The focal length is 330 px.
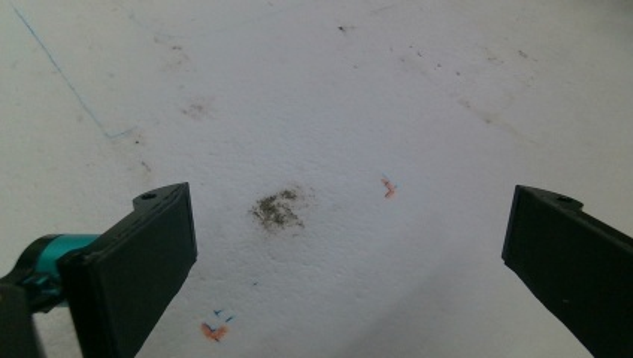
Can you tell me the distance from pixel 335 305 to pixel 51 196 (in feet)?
0.413

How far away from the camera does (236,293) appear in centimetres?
12.5

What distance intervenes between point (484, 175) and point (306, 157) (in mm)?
98

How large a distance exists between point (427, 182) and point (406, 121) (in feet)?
0.140

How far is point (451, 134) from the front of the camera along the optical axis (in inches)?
7.52

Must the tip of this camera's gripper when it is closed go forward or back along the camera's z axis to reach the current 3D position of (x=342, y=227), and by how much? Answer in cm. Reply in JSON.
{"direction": "forward", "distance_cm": 3.4}

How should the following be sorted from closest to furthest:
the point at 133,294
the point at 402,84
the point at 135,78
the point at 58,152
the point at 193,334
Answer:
the point at 133,294 → the point at 193,334 → the point at 58,152 → the point at 135,78 → the point at 402,84

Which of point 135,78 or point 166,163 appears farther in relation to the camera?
point 135,78

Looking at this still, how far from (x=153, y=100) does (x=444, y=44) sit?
20.8 cm

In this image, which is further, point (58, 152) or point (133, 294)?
point (58, 152)

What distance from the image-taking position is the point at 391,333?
0.411 ft

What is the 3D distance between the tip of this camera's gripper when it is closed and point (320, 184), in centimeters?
4.6

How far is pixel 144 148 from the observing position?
0.154 metres

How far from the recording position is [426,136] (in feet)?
0.613

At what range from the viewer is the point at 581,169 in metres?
0.192

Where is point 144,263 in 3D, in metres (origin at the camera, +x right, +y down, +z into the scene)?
(-0.037, 0.018, 0.069)

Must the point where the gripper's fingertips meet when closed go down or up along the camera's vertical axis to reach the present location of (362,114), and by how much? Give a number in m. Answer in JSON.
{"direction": "up", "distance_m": 0.045}

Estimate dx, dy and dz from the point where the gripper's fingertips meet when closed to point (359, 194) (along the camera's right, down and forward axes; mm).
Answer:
(11, 0, 45)

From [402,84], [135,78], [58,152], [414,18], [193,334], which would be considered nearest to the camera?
[193,334]

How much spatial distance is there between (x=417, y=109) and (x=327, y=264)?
11.5 cm

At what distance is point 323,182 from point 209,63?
0.345 ft

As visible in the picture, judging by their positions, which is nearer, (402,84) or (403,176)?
(403,176)

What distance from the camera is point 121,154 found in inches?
5.93

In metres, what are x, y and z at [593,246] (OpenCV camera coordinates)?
(0.059, 0.015, 0.069)

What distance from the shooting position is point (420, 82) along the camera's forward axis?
0.703 ft

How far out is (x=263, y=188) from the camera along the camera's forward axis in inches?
6.00

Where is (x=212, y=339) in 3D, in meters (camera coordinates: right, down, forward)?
(-0.037, 0.057, 0.115)
